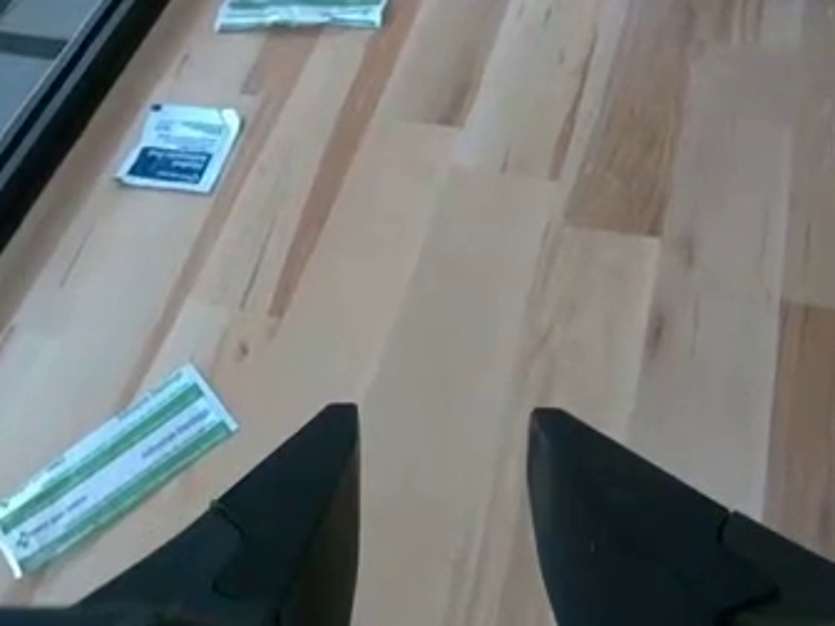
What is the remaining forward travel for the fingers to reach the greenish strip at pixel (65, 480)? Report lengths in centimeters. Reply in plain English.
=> Close to 16.0cm.
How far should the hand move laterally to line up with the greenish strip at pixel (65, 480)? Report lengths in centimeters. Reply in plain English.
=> My estimate is 12.8cm left.
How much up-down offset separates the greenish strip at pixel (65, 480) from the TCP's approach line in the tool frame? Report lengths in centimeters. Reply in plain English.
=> I'd say 10.4cm down.
